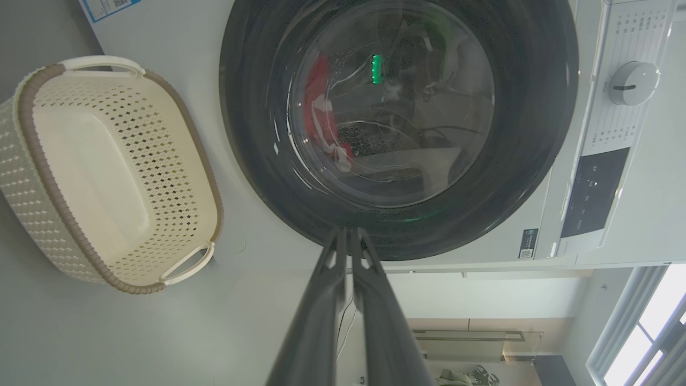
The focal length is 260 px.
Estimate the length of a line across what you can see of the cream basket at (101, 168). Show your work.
Actual size ≈ 29.2 cm
Edge pixels: (59, 63), (151, 292)
Size in pixels = √((151 - 59)² + (292 - 63)²) = 247 px
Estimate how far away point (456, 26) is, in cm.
32.2
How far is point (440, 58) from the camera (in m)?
0.346
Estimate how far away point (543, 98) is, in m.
0.294
